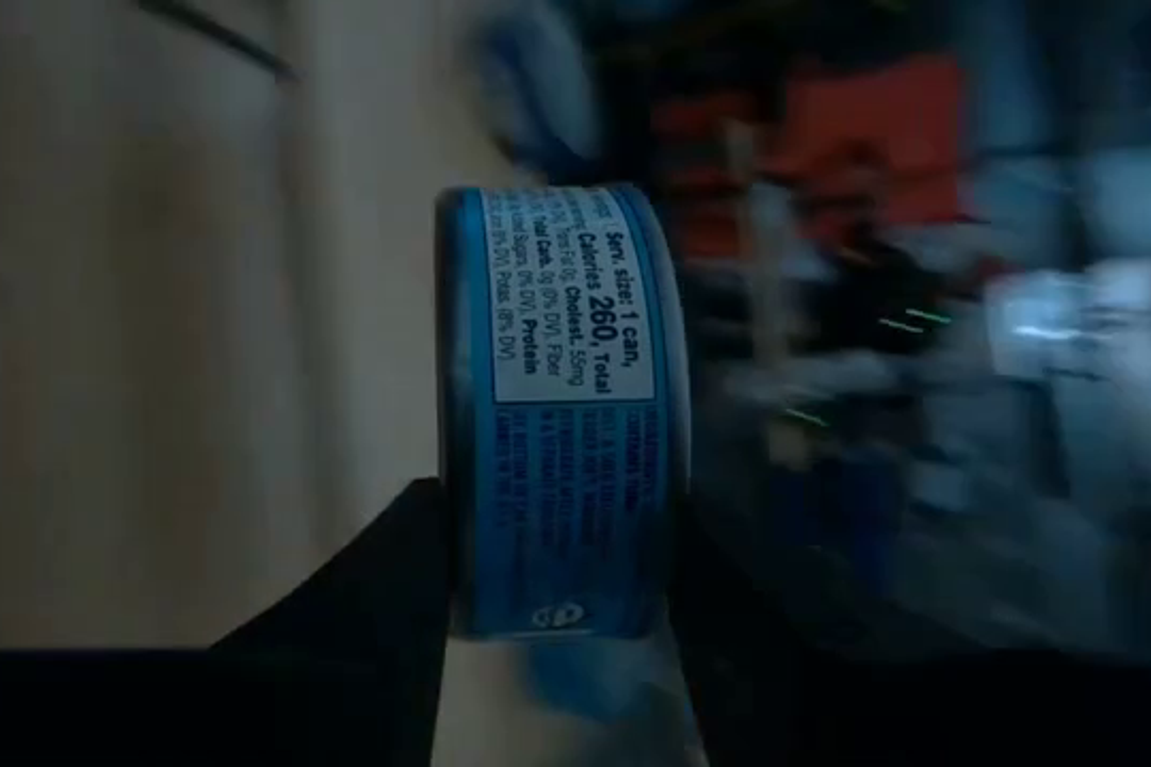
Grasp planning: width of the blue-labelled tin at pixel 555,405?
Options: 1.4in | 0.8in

1.4in

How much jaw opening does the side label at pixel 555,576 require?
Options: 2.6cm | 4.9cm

2.6cm

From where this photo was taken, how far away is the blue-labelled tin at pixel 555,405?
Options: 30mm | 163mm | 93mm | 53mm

93mm

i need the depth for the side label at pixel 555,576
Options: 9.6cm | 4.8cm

9.6cm

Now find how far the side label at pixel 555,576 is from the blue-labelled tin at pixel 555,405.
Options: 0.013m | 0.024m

0.024m

